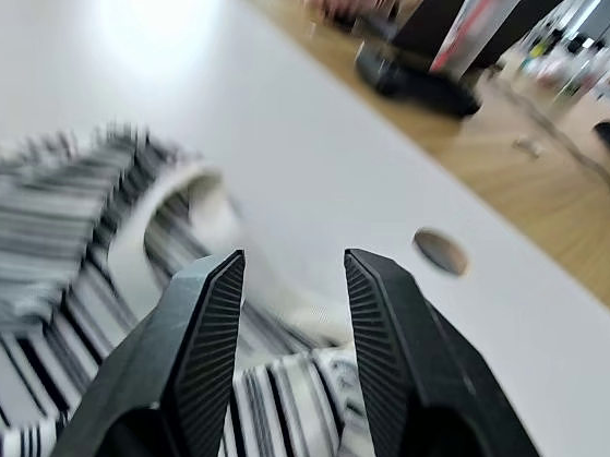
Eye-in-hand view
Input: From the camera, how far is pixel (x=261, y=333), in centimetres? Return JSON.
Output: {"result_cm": 14.9}
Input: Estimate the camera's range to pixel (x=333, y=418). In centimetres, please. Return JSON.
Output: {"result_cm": 13.2}
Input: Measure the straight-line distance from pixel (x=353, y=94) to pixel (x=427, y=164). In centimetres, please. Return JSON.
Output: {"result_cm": 14.6}
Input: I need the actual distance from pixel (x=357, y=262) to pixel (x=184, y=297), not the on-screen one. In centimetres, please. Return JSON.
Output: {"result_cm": 4.3}
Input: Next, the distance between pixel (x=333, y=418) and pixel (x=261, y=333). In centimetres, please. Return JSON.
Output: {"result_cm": 4.6}
